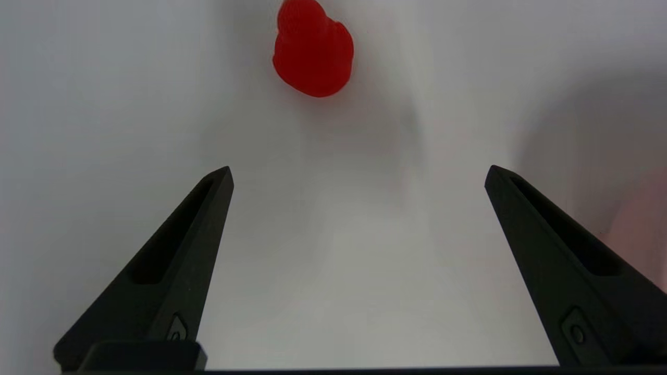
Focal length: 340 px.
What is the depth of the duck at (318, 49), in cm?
19.4
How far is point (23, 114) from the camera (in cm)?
21.3
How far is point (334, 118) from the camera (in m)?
0.21
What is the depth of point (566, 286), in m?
0.08
